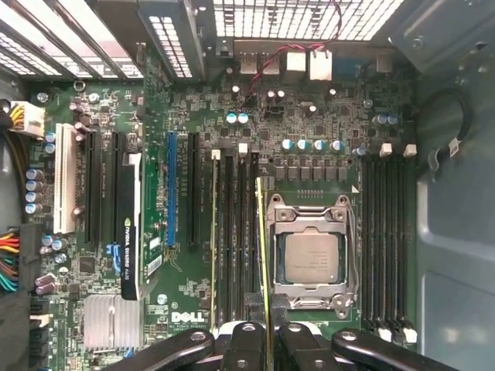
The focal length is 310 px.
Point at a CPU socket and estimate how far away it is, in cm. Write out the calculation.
Position in the image: (312, 237)
Edges: (310, 206), (314, 308)
Apparent span = √((314 - 310)² + (308 - 206)²) = 102 px
Actual span ≈ 8.3 cm
Depth = focal length × actual span / apparent span = 310 × 8.3 / 102 = 25.2 cm
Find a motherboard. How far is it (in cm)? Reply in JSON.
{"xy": [150, 253], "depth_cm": 19.5}
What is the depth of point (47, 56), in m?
0.208
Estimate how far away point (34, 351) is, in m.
0.239
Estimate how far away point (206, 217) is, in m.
0.251
